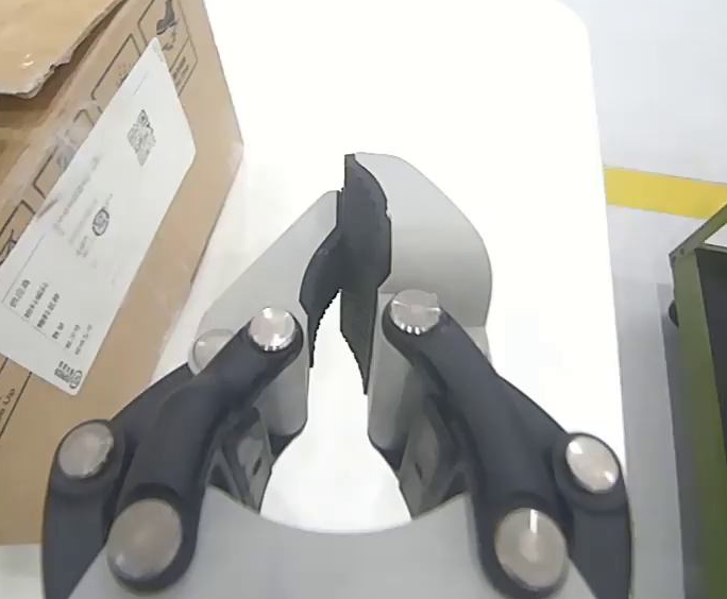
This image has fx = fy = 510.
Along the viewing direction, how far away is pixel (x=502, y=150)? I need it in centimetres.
34 cm
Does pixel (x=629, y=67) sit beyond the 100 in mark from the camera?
nope
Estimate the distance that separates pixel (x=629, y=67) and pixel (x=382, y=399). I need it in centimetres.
140 cm
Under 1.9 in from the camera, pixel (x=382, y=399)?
nope
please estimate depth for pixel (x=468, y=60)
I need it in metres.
0.37 m
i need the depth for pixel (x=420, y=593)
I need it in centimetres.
6 cm
